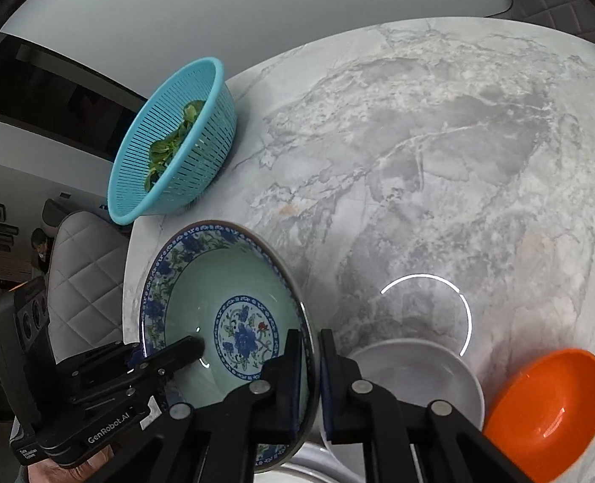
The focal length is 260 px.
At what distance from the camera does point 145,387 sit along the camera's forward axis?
0.391 feet

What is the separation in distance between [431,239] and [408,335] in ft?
0.254

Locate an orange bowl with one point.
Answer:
[546, 409]

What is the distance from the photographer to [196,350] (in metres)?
0.165

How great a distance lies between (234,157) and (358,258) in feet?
0.684

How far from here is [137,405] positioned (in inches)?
4.13

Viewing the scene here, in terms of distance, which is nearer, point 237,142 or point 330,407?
point 330,407

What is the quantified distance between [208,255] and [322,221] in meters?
0.113

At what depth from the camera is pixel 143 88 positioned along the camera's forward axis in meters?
0.741

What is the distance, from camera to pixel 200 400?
146 mm

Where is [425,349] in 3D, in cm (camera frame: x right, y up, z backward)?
(7.4, -6.1, -12.8)

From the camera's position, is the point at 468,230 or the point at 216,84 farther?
the point at 216,84

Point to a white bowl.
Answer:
[424, 371]

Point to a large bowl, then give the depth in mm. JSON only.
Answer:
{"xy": [242, 338], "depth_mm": 159}

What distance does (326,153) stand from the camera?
251mm

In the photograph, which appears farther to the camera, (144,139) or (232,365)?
(144,139)

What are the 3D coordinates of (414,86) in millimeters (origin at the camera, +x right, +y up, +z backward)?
(122, 171, -222)

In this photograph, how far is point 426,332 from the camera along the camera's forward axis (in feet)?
0.561

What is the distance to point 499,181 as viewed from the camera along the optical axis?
0.166 m

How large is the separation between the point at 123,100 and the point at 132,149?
2.571m
